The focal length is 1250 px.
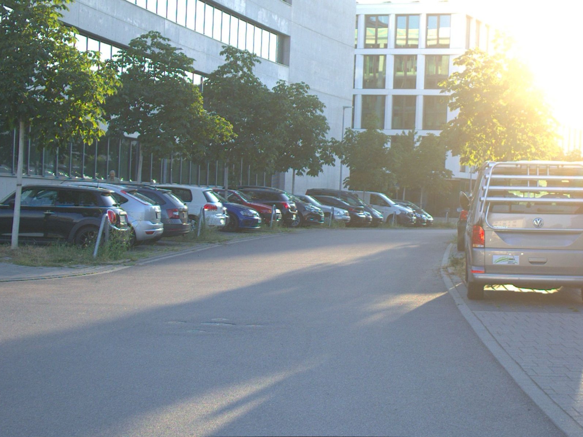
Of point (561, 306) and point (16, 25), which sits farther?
point (16, 25)

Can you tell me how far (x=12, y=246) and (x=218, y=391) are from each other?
1622cm

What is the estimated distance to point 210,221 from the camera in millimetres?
33755

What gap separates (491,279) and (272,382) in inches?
290

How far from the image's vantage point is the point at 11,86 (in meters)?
23.4

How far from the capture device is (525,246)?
16.8 metres

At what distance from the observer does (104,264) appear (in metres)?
23.3

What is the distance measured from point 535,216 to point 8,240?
41.8 feet

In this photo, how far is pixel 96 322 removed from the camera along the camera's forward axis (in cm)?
1421

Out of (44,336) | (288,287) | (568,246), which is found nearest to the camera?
(44,336)

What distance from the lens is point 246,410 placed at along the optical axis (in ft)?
29.1

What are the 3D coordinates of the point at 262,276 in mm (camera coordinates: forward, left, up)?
(21876, 516, -1011)

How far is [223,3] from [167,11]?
7.44m

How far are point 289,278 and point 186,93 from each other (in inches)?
493

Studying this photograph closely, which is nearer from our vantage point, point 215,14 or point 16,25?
point 16,25

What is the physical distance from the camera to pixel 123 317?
14.7 metres

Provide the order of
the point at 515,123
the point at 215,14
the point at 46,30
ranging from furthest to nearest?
the point at 215,14
the point at 46,30
the point at 515,123

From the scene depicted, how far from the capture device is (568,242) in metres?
16.7

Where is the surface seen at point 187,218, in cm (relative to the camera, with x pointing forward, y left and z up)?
(3084, 258, 0)

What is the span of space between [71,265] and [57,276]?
5.55ft

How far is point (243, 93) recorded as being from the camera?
44159 mm

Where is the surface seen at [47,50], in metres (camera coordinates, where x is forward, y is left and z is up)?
(23.47, 4.59, 3.14)

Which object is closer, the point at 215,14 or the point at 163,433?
the point at 163,433
